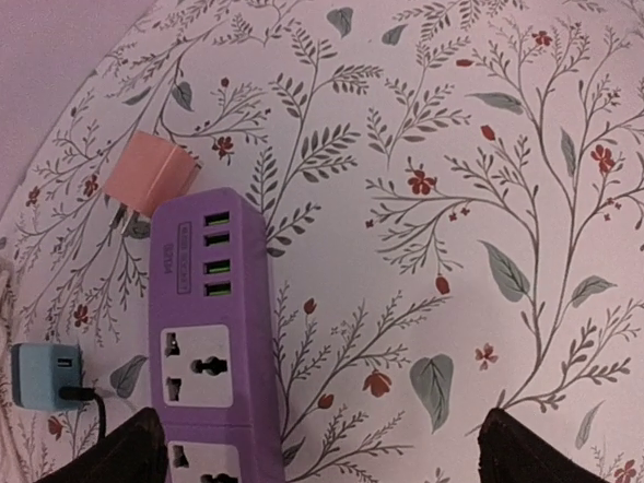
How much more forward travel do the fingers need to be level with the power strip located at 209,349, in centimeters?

5.0 cm

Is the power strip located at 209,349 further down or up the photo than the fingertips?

Up

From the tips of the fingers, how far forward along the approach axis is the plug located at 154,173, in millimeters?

118 mm

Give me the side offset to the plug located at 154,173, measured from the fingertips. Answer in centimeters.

Left 8.8 cm

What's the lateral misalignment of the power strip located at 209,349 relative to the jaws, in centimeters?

Left 4.6 cm

